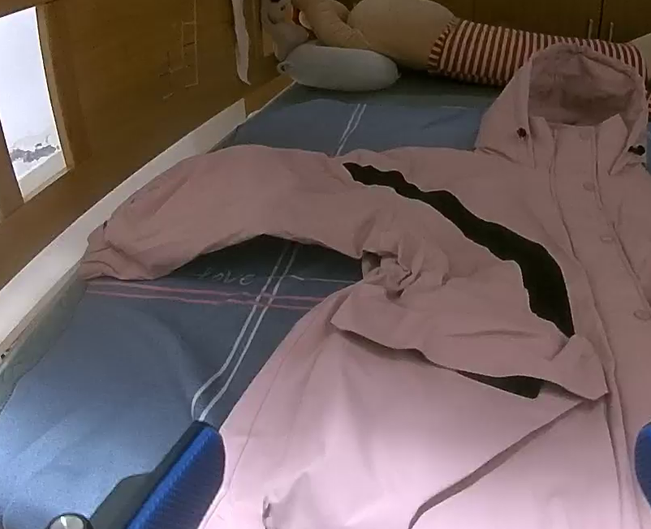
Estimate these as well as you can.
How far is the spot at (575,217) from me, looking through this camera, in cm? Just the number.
55.5
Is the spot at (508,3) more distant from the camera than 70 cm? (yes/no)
Yes
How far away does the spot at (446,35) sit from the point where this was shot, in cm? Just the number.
108.8
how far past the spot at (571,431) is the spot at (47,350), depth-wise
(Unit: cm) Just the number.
18.9
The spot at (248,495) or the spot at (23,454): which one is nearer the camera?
spot at (248,495)
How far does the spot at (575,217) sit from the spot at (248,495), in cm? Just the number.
49.2
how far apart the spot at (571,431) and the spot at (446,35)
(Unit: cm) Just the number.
105.1
